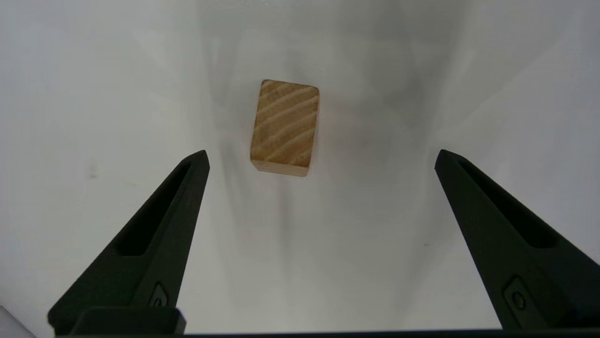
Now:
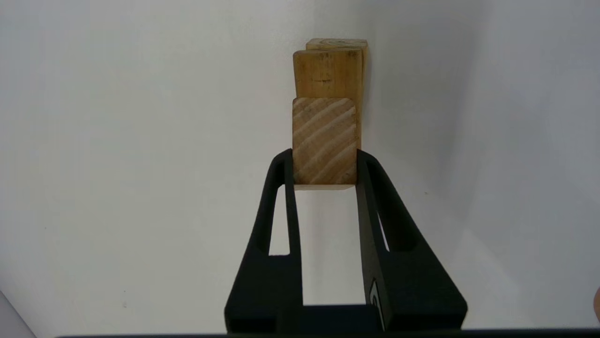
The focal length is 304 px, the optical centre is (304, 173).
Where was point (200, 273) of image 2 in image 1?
[275, 65]
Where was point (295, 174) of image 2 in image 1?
on the gripper
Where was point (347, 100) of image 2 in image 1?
moved
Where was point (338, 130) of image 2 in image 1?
moved
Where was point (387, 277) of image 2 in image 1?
on the gripper
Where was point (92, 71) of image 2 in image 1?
out of view
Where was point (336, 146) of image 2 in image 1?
moved
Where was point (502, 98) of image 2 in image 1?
out of view
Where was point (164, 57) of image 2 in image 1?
out of view
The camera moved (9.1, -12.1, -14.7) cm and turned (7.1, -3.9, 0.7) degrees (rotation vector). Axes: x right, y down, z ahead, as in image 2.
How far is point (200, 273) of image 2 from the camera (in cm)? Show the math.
Same point in image 1: (275, 65)
Lens distortion: small
With the camera's turn undone = (275, 65) rotated by (-7.1, 3.9, -0.7) degrees = (295, 106)
Disparity in y = 106 - 273 = -167 px
Pixels from centre = 106 - 173 = -67 px
Depth = (focal length · move down - pixels from centre · move ahead) / disparity = (304 · (-12.1) - (-67) · (-14.7)) / (-167) = (-3678.4 - 984.9) / (-167) = -4663.3 / (-167) = 27.9 cm
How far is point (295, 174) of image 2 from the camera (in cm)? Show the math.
Same point in image 1: it moves with the camera, so can't triangulate
Depth ≈ 12.0 cm
